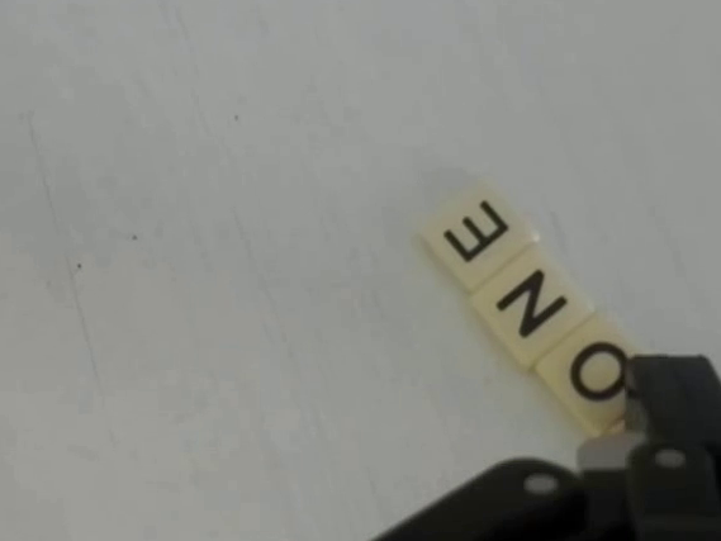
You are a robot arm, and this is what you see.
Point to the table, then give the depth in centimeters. (71, 539), 20 cm
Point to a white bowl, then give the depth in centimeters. This image doesn't seem to have a white bowl in it.
